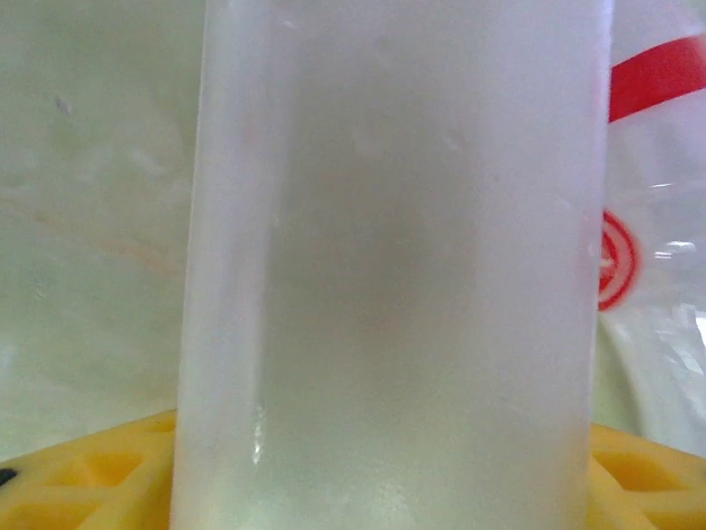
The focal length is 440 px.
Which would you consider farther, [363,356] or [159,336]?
[159,336]

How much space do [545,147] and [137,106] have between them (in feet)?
0.322

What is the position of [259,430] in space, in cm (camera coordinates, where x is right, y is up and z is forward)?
(-1.2, -2.1, 5.5)

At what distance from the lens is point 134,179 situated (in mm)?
111

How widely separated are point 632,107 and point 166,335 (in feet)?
0.433

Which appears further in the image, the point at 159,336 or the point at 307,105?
the point at 159,336

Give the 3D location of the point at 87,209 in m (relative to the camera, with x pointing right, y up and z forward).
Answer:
(-0.065, 0.014, 0.107)

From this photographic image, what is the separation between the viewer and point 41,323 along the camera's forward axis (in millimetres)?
104

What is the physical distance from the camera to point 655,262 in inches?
4.74

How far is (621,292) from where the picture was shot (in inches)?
5.01

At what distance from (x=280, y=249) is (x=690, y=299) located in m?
0.123

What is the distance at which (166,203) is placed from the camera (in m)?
0.113

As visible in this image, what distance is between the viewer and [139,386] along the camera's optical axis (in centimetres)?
11.0

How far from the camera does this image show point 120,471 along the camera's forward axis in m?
0.071

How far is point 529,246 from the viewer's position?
60mm

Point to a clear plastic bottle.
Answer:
(389, 274)

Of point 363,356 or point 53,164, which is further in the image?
point 53,164
